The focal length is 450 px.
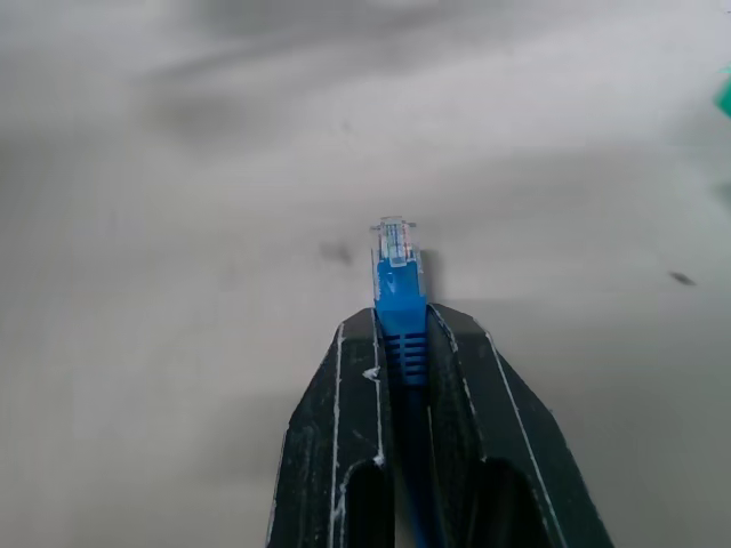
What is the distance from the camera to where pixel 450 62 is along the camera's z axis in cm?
15.3

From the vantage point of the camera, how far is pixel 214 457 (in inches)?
3.56

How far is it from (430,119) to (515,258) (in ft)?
0.181

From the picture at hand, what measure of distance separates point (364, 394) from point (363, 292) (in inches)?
1.77

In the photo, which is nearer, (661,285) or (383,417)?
(383,417)

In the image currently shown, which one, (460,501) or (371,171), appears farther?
(371,171)

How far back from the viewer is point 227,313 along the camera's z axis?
0.109 metres

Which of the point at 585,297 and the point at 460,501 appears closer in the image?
the point at 460,501

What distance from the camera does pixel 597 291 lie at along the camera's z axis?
102mm

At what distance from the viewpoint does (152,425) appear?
3.75 inches

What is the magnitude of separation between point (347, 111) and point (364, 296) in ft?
0.222

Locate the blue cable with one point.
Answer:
(400, 314)

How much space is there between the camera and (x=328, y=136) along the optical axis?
13.9 centimetres

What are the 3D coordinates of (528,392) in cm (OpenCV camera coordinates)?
(2.6, 1.8, 6.8)

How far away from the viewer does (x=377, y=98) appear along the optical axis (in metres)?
0.146

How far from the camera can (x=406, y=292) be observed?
93mm

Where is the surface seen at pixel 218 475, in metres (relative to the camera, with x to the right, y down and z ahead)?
(-0.028, 0.040, 0.088)
